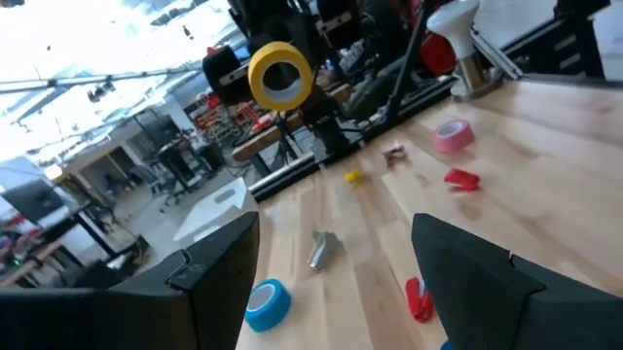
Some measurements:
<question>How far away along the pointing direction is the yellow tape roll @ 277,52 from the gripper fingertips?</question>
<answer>Approximately 21.5 centimeters.</answer>
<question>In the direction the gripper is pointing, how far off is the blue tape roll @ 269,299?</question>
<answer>It's 21.2 centimeters.</answer>
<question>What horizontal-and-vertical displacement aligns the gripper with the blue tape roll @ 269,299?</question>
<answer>Roughly 6.5 centimeters to the left and 21.6 centimeters down.</answer>
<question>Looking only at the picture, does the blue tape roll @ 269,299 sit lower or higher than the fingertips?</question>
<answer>The blue tape roll @ 269,299 is lower in the picture.</answer>
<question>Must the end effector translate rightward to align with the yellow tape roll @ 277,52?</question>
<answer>No.</answer>
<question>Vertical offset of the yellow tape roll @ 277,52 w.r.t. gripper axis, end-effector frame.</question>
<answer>6.4 centimeters up.</answer>
